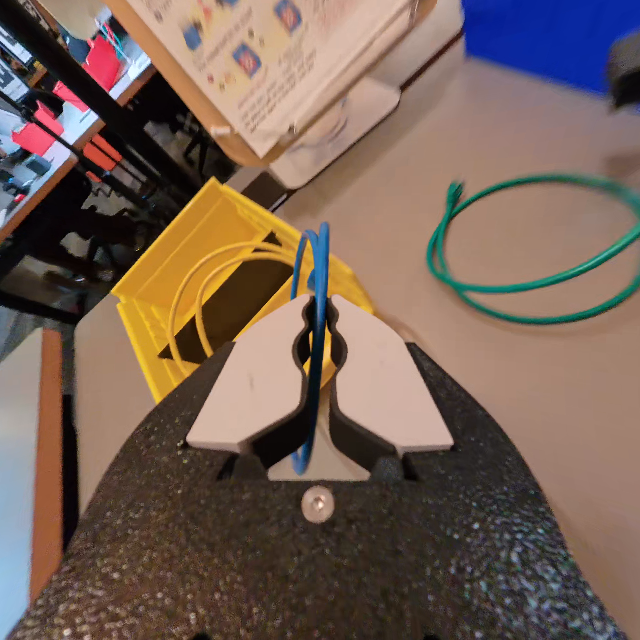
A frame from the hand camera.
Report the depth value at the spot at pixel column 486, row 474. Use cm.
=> 5.7 centimetres
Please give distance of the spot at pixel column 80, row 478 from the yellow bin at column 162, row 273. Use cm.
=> 33.5 centimetres
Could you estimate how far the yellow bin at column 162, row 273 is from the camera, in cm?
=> 39.1 centimetres
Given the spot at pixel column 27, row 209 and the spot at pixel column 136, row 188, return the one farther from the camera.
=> the spot at pixel column 136, row 188
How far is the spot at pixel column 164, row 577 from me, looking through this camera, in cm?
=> 4.1 centimetres
